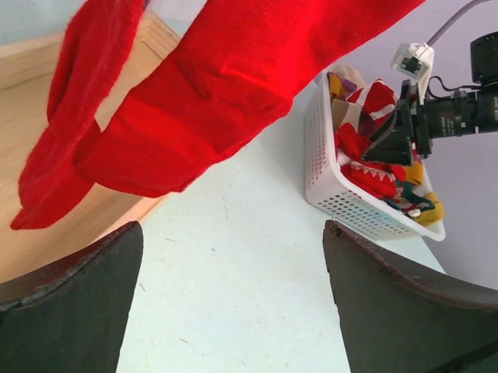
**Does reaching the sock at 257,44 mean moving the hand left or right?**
The sock at 257,44 lies to the gripper's right.

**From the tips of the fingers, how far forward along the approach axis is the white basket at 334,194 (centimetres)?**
Measured along the approach axis, the fingertips are short of the white basket at 334,194 by 24.3 cm.

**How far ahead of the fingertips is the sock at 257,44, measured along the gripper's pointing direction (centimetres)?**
The sock at 257,44 lies ahead of the gripper tips, along the gripper axis, by 4.5 cm.

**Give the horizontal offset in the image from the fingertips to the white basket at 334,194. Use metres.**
I need to move sideways to line up with the white basket at 334,194, and the move is 0.156 m to the right.

